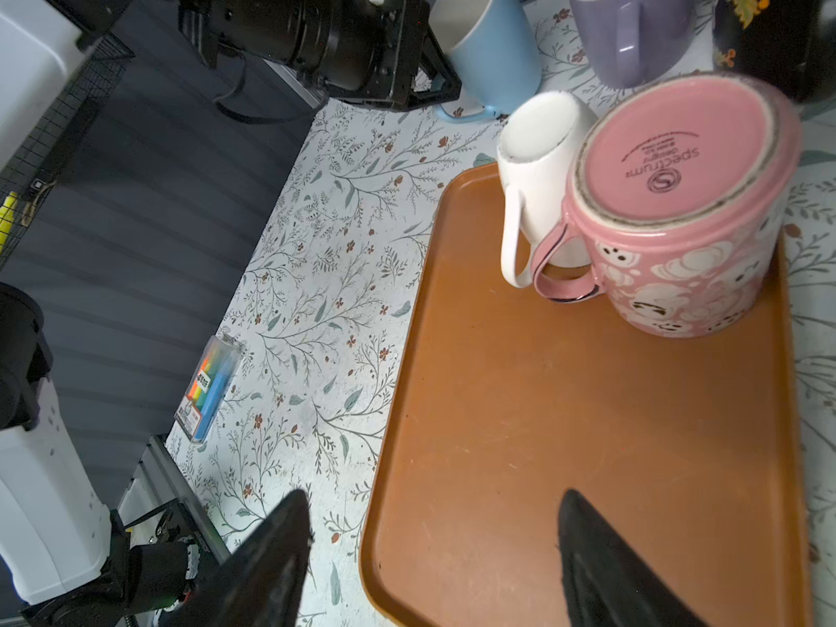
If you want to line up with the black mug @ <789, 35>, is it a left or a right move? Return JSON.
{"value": "right"}

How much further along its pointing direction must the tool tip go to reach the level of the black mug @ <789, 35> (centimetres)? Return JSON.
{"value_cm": 18.9}

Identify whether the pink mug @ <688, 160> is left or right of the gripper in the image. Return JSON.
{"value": "right"}

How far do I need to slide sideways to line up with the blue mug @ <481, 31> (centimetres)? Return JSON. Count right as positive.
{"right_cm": 4.4}

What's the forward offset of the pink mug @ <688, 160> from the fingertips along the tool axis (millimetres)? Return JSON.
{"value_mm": 95}

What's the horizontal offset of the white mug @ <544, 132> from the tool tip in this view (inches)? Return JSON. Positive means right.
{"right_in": 2.8}

